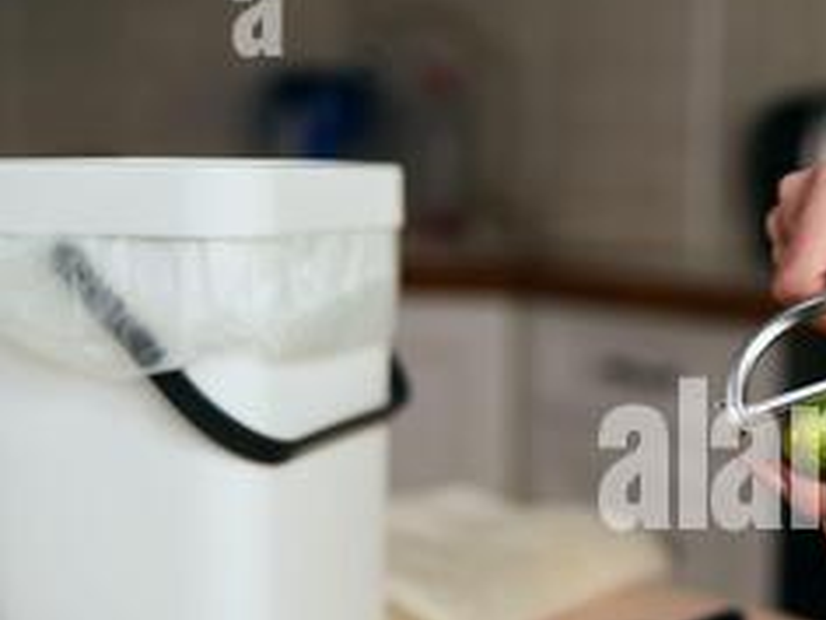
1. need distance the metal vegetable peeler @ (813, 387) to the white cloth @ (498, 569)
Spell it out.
Forty-three centimetres
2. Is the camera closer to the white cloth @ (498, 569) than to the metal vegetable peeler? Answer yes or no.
No
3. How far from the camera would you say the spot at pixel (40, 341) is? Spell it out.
One hundred twenty-seven centimetres
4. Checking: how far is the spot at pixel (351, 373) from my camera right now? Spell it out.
One hundred forty-two centimetres
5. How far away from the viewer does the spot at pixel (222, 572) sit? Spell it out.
One hundred thirty-two centimetres
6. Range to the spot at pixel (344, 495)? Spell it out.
One hundred forty-three centimetres
